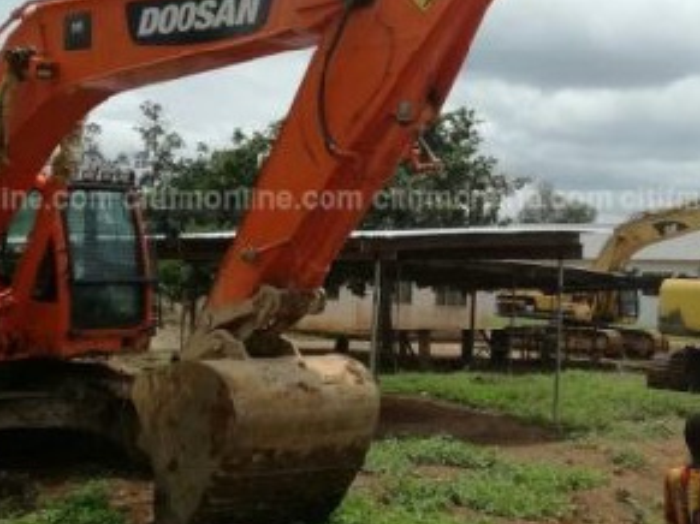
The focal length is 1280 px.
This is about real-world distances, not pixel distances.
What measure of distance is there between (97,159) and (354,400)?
187 inches

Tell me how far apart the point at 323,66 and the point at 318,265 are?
1.13 metres

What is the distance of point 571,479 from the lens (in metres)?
10.7

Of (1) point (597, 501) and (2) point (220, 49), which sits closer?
(2) point (220, 49)

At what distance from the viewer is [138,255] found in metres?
10.5

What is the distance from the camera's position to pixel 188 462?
688 cm

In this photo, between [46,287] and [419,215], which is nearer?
[46,287]

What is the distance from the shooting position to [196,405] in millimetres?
6818

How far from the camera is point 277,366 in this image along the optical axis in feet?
22.5

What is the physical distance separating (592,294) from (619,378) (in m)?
9.41

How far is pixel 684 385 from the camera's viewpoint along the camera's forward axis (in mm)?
19855

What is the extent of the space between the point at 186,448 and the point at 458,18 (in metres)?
2.72

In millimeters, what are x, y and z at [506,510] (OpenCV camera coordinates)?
(1151, 1830, 9397)

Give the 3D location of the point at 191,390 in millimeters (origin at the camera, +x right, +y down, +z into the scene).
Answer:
(-845, 685, 6856)

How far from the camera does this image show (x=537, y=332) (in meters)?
27.2

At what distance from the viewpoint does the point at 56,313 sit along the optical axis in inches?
399

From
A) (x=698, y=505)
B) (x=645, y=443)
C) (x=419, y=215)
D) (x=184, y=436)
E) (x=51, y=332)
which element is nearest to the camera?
(x=698, y=505)

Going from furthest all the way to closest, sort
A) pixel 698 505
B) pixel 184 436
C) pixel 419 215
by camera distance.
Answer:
pixel 419 215 > pixel 184 436 > pixel 698 505

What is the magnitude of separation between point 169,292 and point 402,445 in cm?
1840

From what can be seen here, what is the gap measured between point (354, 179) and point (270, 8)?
1289 millimetres

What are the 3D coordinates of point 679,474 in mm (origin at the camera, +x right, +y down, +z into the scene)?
(1419, 916, 5469)

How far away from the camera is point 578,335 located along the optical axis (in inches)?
1147

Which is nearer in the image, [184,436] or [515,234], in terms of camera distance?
[184,436]
